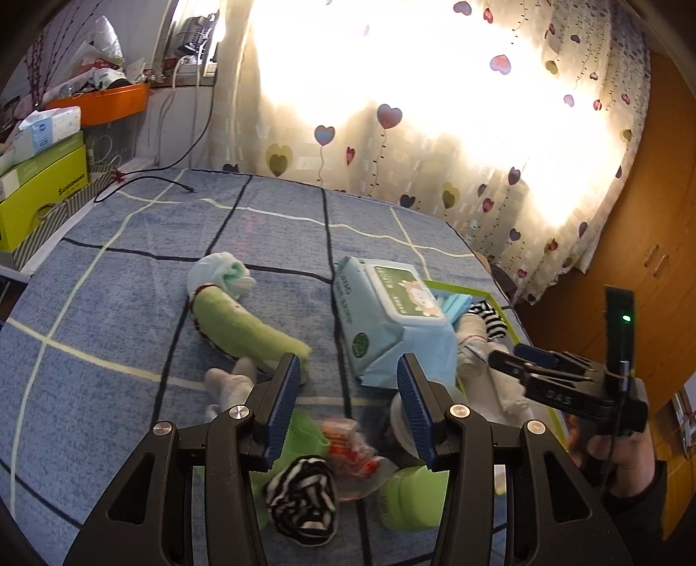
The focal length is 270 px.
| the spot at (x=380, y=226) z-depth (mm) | 512 |
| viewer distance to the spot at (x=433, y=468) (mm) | 64 |
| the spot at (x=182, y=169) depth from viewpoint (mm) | 463 |
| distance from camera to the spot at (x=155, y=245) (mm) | 286 |
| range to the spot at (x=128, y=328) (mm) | 199 |
